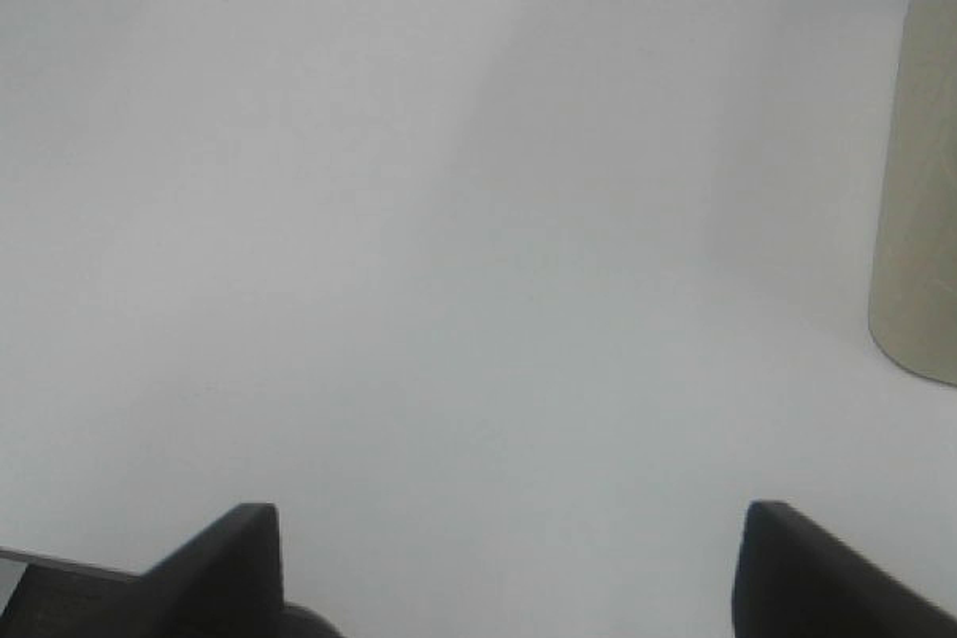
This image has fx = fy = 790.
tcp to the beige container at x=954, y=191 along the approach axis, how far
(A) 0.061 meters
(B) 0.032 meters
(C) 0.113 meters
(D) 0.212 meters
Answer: D
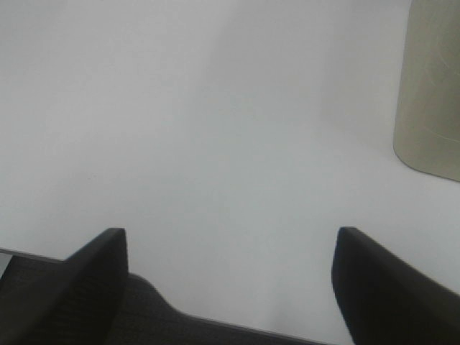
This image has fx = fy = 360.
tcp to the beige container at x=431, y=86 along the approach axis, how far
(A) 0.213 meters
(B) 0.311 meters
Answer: A
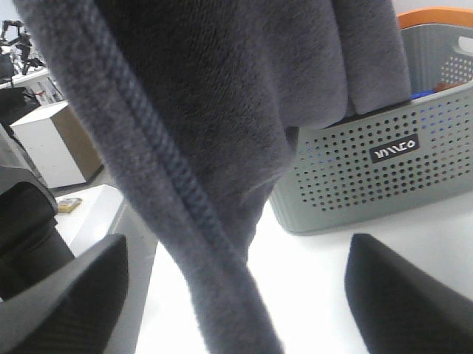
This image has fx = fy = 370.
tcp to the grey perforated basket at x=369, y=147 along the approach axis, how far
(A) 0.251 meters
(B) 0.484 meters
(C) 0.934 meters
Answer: A
